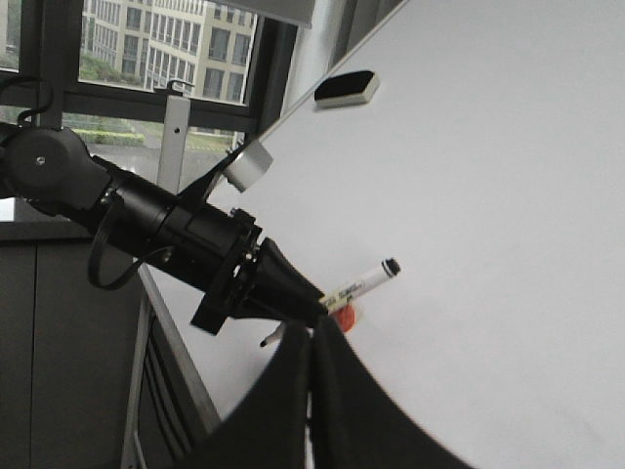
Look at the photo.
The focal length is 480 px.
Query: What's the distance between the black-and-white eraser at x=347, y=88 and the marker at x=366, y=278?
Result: 18.3 in
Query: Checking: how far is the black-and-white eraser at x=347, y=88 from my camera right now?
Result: 29.3 in
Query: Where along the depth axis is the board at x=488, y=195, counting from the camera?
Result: 19.8 in
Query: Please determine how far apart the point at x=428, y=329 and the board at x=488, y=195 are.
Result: 6.2 in
